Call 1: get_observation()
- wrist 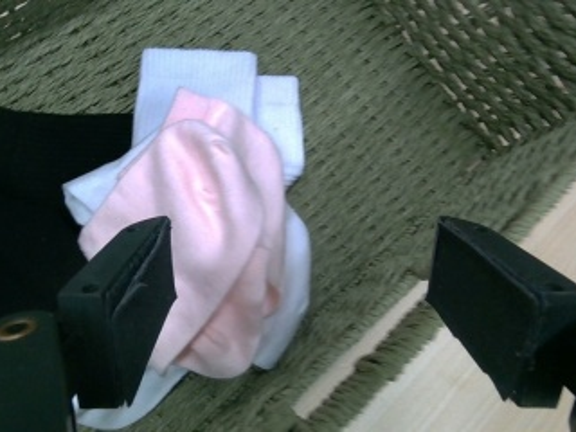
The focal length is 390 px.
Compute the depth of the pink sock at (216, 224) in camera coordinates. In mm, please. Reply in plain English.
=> The depth is 164 millimetres.
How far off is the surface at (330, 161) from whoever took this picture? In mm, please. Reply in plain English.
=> The surface at (330, 161) sits about 263 millimetres away.
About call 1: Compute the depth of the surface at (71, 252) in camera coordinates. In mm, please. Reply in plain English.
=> 195 millimetres, roughly.
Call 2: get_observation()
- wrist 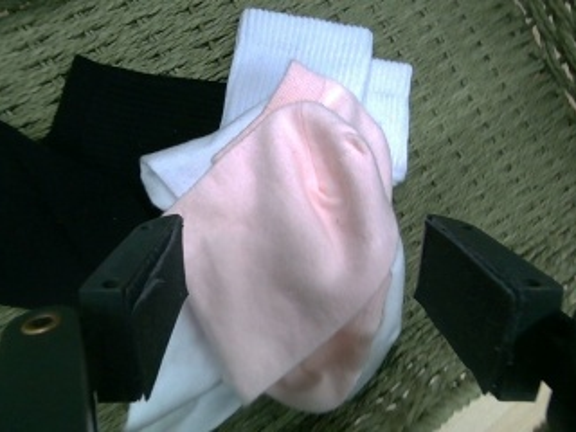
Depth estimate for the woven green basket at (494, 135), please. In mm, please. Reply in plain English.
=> Roughly 245 millimetres.
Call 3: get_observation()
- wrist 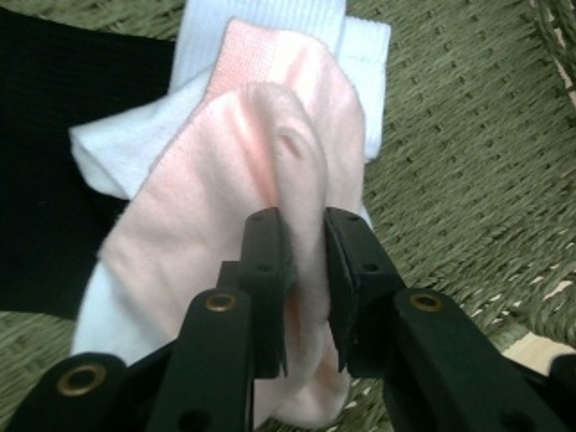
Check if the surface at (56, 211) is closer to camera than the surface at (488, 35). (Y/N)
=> Y
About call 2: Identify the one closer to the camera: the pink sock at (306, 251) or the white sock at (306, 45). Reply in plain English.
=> The pink sock, I think.
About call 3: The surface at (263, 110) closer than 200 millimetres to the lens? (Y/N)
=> Y
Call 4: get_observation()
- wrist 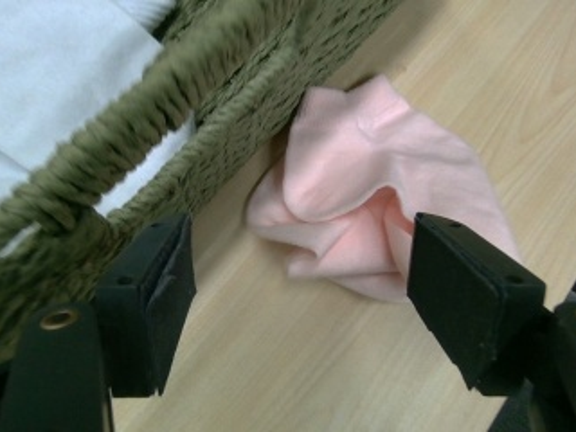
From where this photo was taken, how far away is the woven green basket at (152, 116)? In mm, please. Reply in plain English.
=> Roughly 75 millimetres.
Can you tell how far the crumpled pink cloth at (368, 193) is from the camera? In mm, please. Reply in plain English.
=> It's about 191 millimetres away.
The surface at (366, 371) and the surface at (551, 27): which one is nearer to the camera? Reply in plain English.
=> The closer one is the surface at (366, 371).
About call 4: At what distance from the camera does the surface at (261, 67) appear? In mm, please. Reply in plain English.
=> 129 millimetres, roughly.
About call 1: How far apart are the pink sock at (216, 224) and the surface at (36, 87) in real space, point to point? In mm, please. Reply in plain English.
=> approx 156 millimetres
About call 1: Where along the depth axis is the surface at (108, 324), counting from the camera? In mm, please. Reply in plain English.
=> The depth is 65 millimetres.
